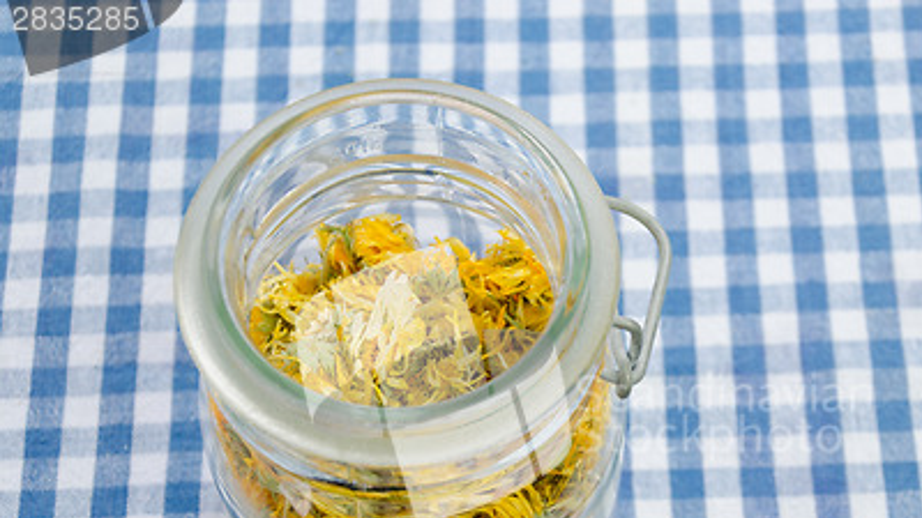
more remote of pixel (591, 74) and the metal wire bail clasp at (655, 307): pixel (591, 74)
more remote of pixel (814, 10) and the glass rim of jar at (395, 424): pixel (814, 10)
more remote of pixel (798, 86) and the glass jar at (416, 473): pixel (798, 86)
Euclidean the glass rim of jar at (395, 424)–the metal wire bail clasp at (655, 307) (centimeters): 8.0
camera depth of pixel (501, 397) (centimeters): 40.7
